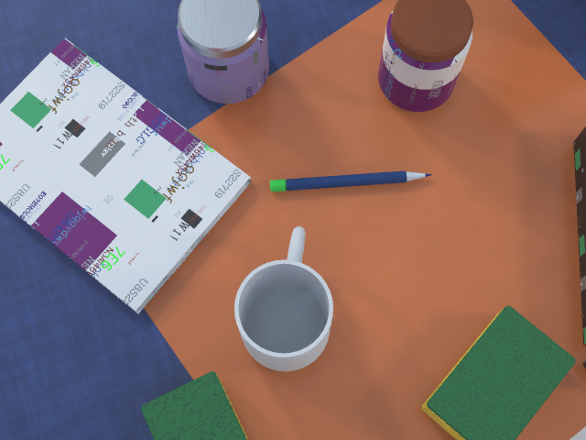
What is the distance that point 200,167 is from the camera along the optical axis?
0.75 m

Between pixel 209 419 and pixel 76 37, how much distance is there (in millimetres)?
378

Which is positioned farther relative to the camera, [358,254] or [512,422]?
[358,254]

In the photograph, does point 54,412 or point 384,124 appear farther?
point 384,124

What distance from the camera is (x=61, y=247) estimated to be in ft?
2.39

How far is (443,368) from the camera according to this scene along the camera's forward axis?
27.91 inches

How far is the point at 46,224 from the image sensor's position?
735mm

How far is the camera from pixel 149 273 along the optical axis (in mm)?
721

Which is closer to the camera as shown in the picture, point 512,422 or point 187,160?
point 512,422

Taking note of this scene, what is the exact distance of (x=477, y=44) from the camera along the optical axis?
798 mm

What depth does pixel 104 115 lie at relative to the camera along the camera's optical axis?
765 millimetres

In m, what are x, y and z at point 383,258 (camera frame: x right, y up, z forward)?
(0.077, -0.032, 0.738)

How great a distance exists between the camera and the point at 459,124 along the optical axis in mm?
774

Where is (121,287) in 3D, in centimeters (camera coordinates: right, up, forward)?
(-14.2, -5.6, 71.8)

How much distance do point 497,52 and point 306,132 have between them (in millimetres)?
193

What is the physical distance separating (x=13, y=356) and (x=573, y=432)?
0.46 metres

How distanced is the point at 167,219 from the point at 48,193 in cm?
10.5
